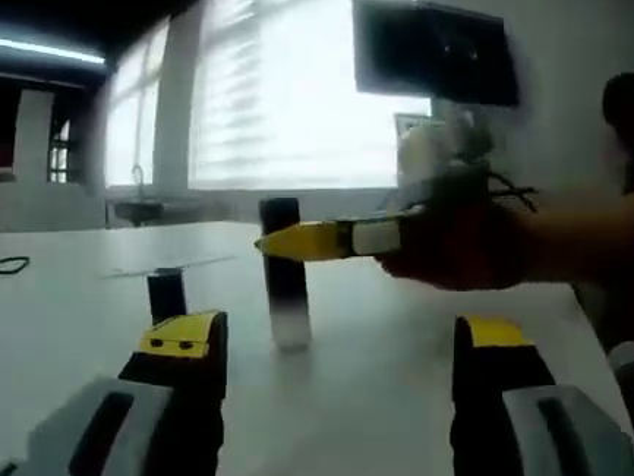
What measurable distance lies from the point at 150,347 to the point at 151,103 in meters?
3.218

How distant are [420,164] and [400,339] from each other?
0.162 m

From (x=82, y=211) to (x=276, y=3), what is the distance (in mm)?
1704

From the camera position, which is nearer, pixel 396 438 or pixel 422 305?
pixel 396 438

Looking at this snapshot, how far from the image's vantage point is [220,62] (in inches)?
76.10

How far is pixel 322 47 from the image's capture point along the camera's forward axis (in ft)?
4.762

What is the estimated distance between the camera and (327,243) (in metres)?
0.208

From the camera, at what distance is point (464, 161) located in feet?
0.729

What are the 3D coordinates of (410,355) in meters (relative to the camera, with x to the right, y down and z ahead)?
(0.078, 0.103, 0.247)

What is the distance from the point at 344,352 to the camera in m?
0.261

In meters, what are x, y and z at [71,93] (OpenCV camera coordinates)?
(-4.223, -2.193, 3.585)

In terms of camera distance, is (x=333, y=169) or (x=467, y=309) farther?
(x=333, y=169)

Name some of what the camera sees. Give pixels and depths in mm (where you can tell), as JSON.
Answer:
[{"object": "monitor", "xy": [434, 49], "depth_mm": 861}, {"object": "white table", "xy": [25, 346]}, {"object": "small dark cylinder", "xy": [164, 293], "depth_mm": 174}, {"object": "dark cosmetic bottle", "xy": [284, 276], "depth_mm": 245}]

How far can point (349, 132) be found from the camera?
4.695 ft

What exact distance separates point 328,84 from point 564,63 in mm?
1159

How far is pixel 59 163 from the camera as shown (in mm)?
3804

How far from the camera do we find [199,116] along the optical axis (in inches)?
82.53

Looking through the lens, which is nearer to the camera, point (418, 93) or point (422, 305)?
point (422, 305)
